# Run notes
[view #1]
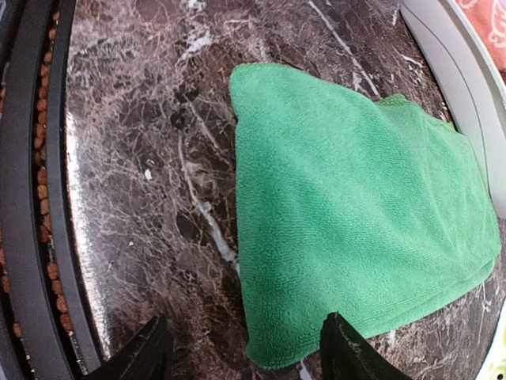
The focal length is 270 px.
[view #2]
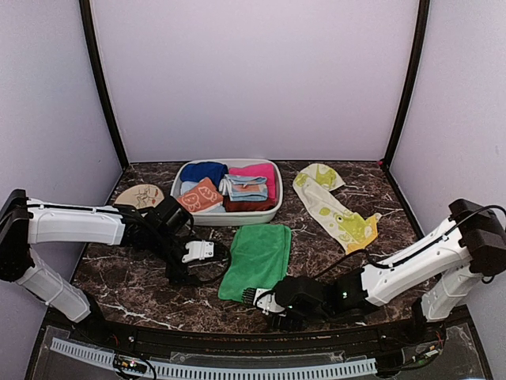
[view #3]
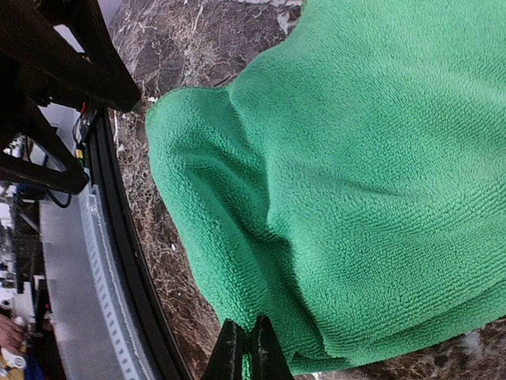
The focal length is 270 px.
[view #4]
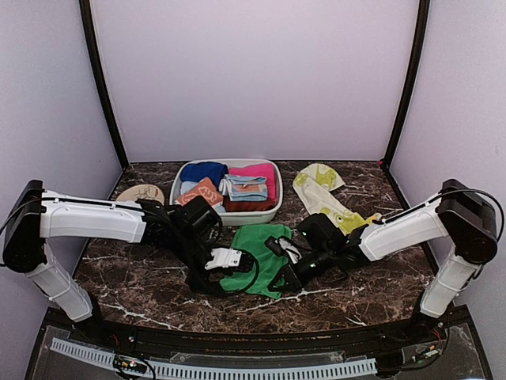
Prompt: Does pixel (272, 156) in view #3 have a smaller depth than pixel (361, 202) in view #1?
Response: yep

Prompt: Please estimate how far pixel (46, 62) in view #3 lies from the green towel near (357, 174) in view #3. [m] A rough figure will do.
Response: ~0.12 m

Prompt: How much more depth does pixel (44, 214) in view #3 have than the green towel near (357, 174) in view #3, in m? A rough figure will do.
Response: ~0.50 m

